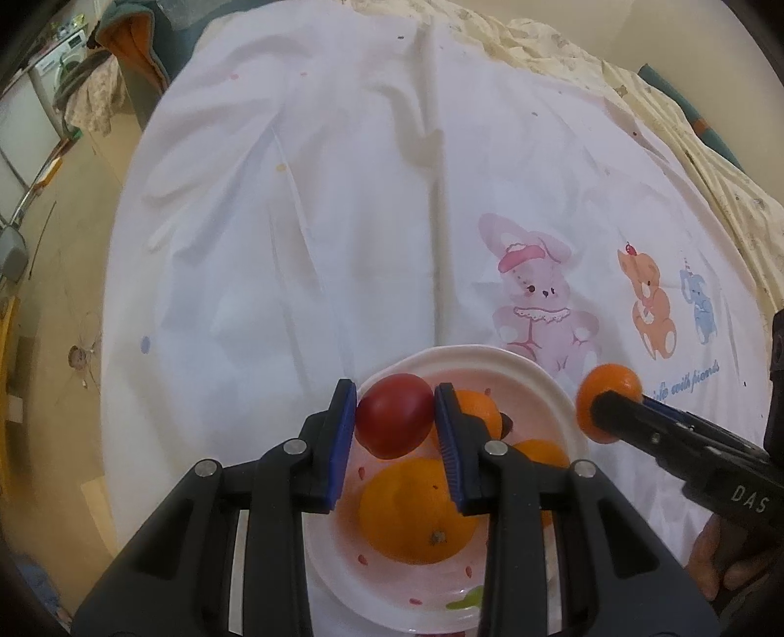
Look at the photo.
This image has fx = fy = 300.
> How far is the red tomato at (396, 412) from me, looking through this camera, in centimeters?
~11.1 cm
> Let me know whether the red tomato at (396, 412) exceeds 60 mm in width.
No
